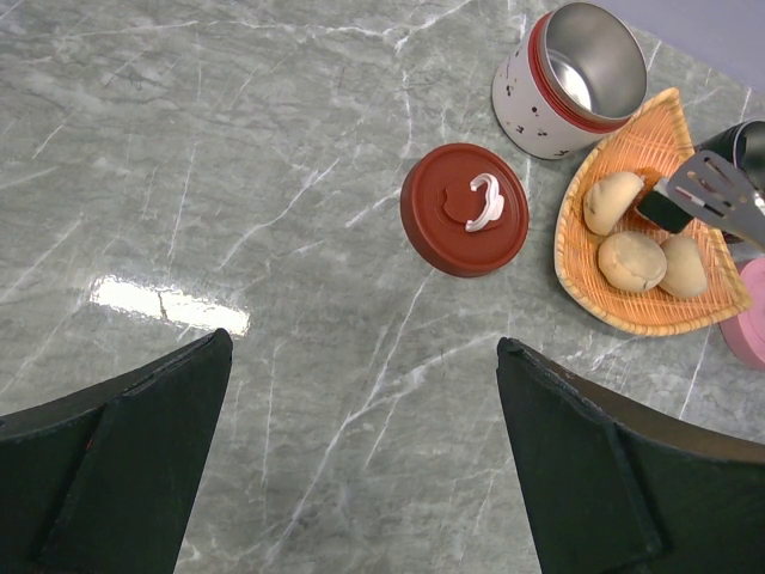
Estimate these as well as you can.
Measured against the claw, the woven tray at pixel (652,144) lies right.
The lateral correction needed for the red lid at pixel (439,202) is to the right.
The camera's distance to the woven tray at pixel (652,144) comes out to 0.453 m.
